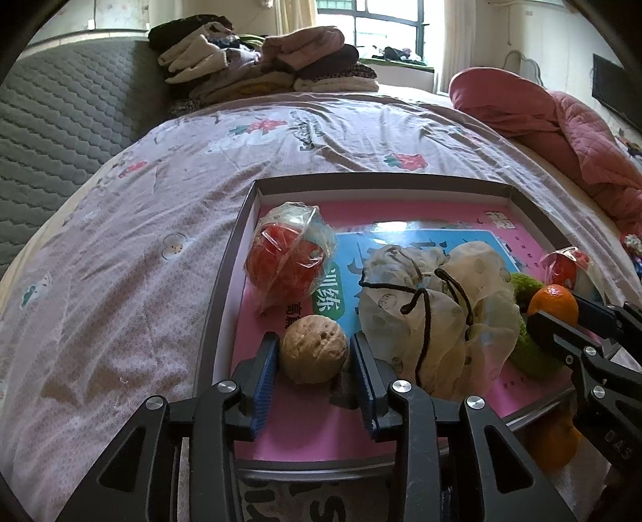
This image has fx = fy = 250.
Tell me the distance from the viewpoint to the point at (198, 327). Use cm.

Maybe 14.5 cm.

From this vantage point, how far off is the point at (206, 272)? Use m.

I'd estimate 0.177 m.

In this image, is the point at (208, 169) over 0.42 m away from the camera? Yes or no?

no

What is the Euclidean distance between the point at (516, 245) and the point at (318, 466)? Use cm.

roughly 24.7 cm

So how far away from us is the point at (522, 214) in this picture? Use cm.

Maybe 20.9 cm.

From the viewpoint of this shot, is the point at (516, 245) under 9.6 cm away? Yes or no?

no

